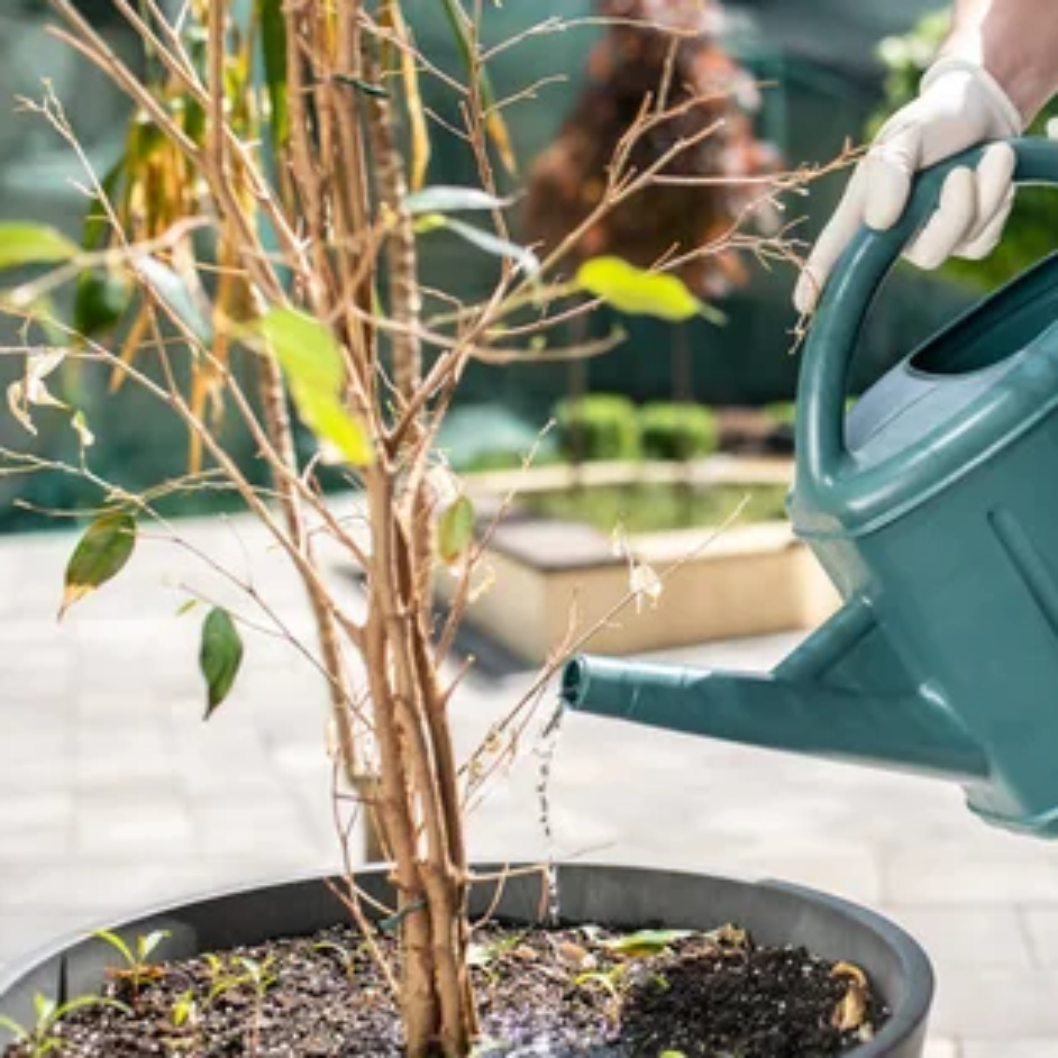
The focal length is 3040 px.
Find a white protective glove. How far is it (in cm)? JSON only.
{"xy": [921, 146], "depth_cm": 195.7}
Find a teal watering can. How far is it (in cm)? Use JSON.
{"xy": [1015, 537], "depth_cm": 165.3}
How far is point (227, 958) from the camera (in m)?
1.772
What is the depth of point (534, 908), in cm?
185.9
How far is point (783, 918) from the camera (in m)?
1.800
